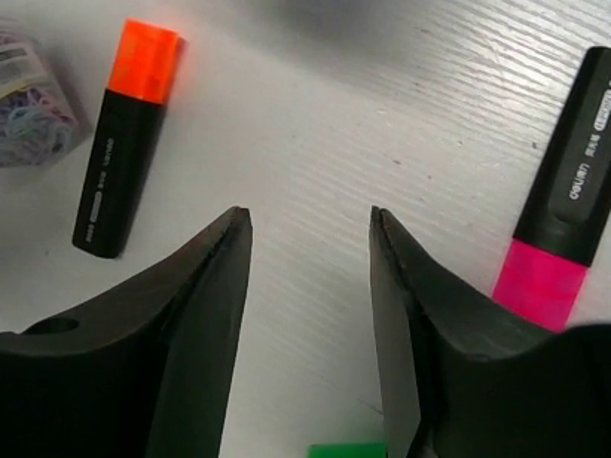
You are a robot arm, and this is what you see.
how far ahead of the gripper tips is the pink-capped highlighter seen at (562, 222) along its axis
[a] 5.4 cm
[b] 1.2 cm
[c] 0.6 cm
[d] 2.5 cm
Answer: d
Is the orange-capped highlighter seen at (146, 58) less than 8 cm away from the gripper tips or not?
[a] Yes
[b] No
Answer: b
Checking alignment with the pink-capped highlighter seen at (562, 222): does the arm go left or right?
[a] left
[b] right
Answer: b
